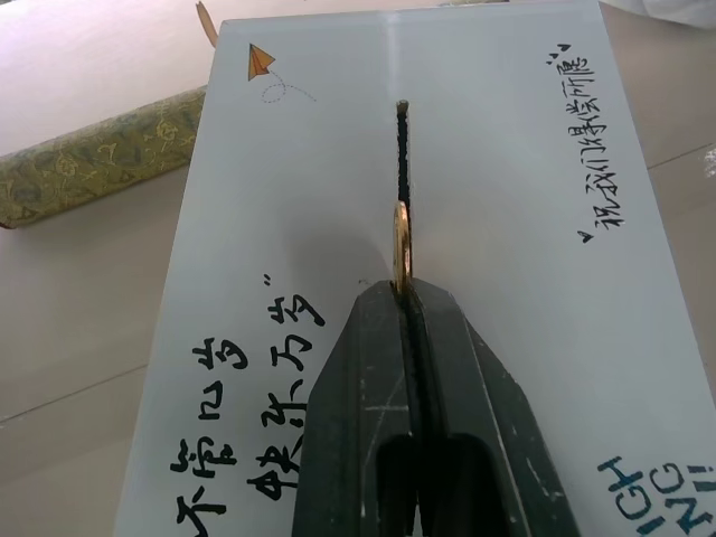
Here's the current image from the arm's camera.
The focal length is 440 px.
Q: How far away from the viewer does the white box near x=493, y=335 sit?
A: 3.9 in
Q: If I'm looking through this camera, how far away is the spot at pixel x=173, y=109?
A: 10.6 in
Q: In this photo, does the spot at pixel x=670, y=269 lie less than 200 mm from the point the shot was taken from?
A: yes
